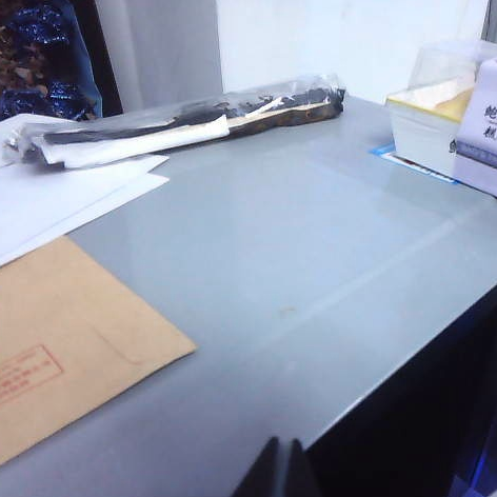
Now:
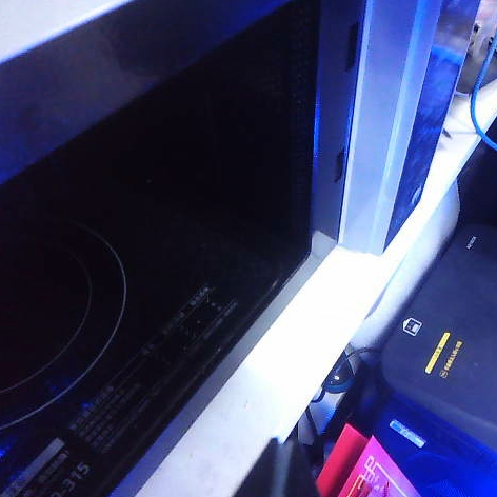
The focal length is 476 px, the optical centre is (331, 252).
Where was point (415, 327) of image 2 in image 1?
out of view
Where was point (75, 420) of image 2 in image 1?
out of view
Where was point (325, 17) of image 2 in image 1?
out of view
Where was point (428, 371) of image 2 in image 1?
out of view
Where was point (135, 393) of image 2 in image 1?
out of view
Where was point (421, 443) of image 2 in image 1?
out of view
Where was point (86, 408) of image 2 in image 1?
out of view
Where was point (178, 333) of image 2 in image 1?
out of view
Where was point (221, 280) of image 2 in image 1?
out of view
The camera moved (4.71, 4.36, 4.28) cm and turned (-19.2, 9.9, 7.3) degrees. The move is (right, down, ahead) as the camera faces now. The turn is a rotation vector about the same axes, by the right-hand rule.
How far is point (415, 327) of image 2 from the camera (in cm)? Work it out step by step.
In image 1: out of view, so can't triangulate
Estimated depth: about 64.3 cm
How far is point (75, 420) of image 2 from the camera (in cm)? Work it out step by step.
In image 1: out of view, so can't triangulate
Estimated depth: about 26.0 cm
